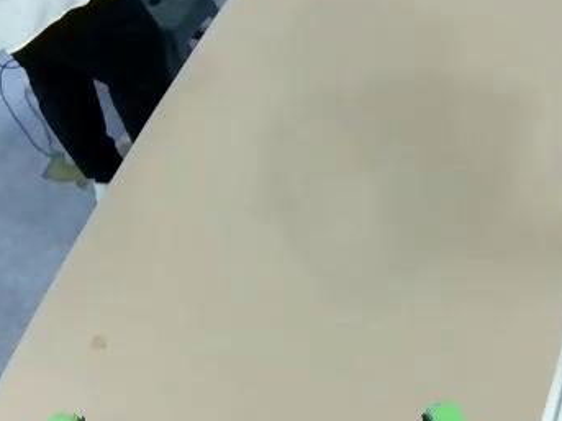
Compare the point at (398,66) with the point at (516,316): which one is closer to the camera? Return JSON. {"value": "point at (516,316)"}
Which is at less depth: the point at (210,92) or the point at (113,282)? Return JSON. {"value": "point at (113,282)"}
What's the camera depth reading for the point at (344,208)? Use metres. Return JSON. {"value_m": 0.715}
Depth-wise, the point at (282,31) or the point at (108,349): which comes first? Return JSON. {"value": "point at (108,349)"}
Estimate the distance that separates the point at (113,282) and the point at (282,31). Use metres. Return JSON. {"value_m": 0.455}
